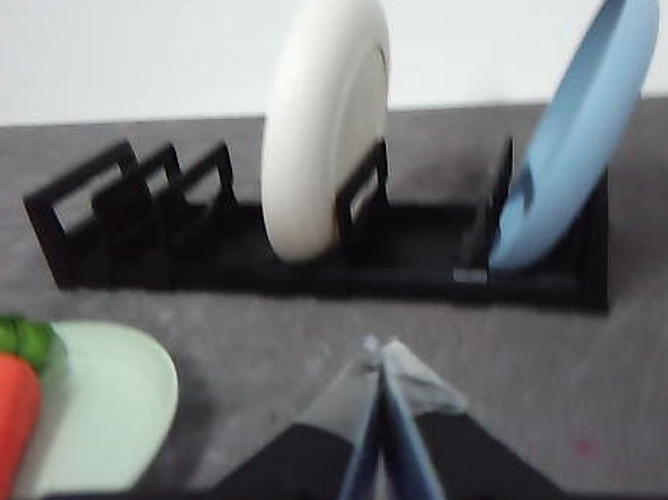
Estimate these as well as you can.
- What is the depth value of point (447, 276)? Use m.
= 0.431
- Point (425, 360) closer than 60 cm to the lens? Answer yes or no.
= Yes.
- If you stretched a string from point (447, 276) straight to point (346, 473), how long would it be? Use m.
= 0.352
